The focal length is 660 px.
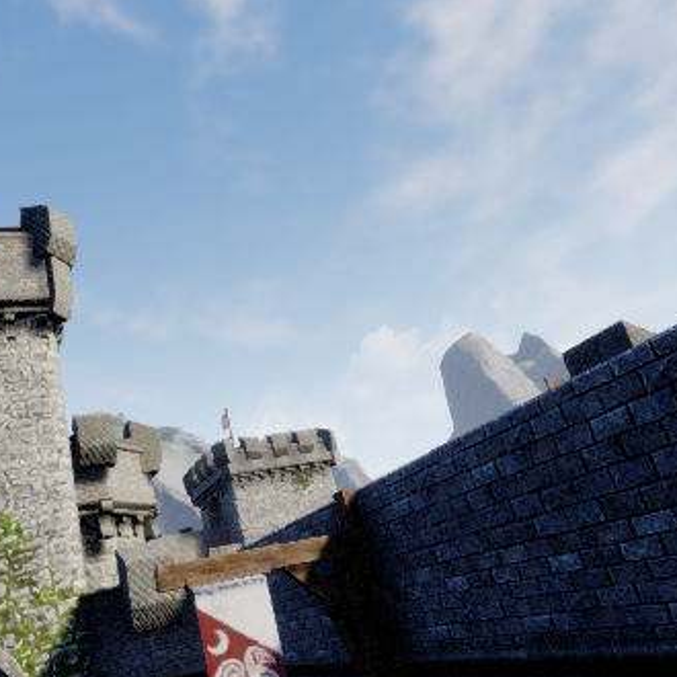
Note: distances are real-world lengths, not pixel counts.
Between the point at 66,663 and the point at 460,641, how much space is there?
12.7 metres

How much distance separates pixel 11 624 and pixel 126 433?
11.1 meters

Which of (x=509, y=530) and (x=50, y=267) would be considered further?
(x=50, y=267)

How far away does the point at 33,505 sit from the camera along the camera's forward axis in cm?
1780

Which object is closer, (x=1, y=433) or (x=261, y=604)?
(x=261, y=604)

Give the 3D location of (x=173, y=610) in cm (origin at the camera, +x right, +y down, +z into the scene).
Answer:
(-445, 728, 1681)

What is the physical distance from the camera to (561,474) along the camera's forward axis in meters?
7.27

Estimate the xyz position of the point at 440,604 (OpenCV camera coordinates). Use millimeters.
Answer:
(1292, 3587, 9053)

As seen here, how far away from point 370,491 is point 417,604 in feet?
5.76

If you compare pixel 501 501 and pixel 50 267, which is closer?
pixel 501 501

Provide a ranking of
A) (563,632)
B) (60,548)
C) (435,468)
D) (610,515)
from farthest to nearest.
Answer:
(60,548) > (435,468) > (563,632) > (610,515)

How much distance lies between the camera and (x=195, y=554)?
52994mm

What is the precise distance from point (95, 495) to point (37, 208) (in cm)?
1045

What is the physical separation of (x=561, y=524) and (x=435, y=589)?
254 cm

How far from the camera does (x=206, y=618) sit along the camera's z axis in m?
8.67

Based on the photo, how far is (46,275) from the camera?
20.7 m

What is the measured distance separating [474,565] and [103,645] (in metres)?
13.0

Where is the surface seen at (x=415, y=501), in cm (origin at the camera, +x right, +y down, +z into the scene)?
(100, 230, 941)

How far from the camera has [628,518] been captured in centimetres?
663

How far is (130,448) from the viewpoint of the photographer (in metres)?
25.1

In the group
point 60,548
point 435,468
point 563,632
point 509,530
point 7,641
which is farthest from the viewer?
point 60,548

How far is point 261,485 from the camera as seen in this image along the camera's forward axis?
5578cm

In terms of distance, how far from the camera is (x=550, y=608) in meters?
7.46
